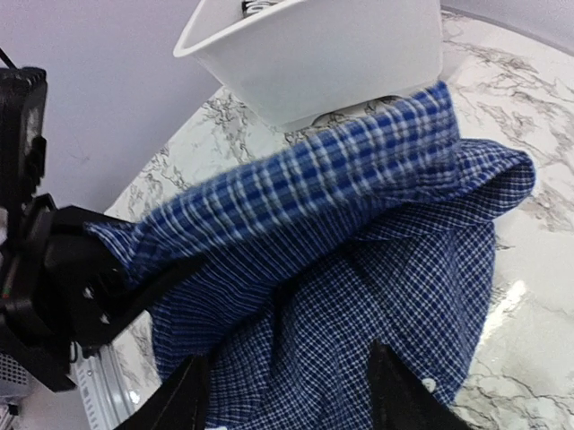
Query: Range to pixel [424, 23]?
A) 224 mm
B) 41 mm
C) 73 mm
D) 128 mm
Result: A
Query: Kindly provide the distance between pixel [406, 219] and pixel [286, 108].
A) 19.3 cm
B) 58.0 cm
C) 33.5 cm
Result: A
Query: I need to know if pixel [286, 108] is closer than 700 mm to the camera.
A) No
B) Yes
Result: B
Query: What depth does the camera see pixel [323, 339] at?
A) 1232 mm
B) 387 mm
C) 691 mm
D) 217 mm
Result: D
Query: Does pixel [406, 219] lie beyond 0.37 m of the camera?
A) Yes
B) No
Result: B
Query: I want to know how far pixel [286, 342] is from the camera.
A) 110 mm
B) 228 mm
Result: B
